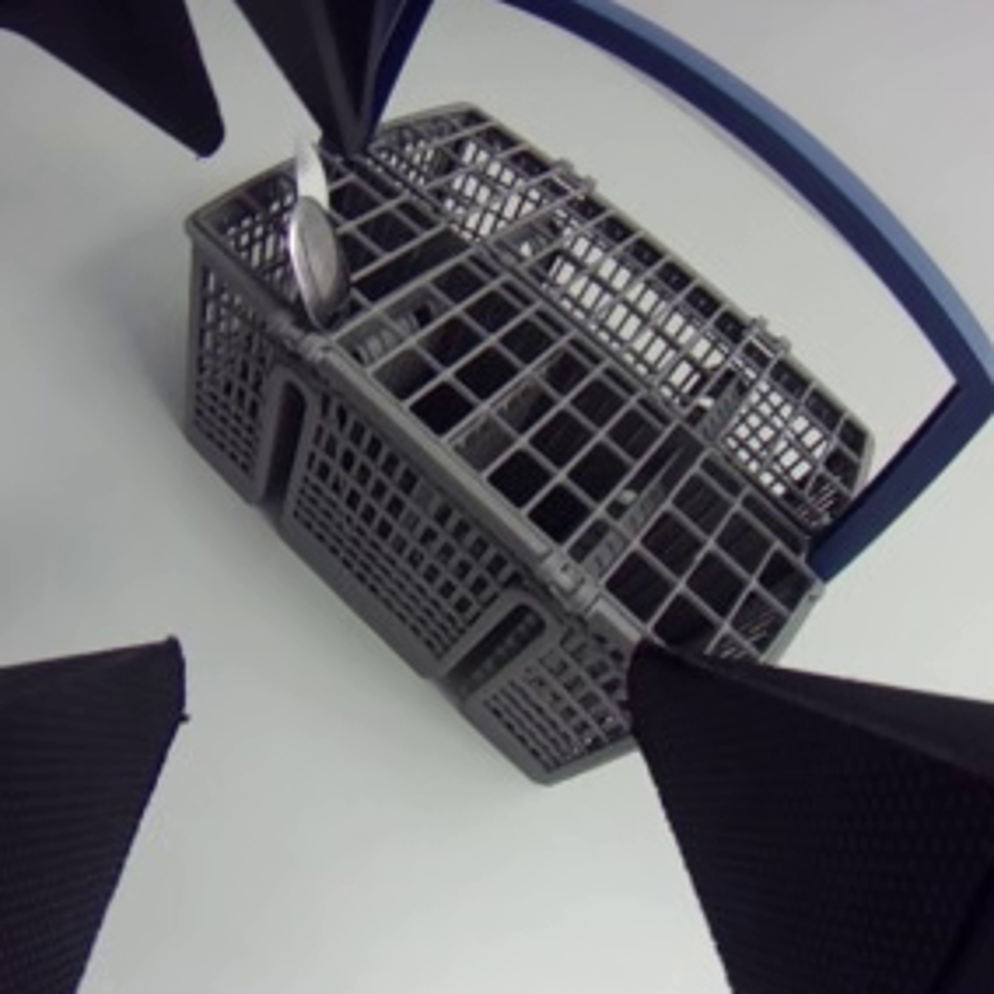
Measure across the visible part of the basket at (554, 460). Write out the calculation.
Real size ≈ 17.8 cm
Edge pixels: (333, 585), (667, 251)
Size in pixels = √((667 - 333)² + (585 - 251)²) = 472 px
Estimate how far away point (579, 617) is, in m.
0.208
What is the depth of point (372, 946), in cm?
24.0
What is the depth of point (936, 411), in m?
0.175
